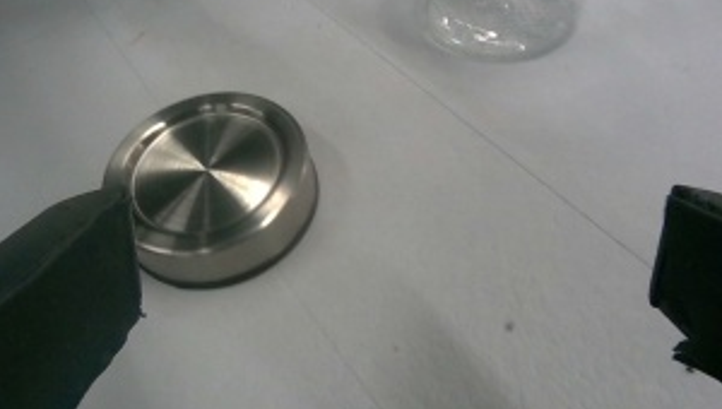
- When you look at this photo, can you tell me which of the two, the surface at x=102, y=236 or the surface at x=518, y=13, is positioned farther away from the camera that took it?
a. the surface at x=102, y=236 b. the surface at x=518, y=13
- b
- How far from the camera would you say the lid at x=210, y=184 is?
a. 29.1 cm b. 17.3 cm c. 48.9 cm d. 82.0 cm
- b
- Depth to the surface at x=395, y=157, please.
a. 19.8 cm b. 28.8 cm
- a
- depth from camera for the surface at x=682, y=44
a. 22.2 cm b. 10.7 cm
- a
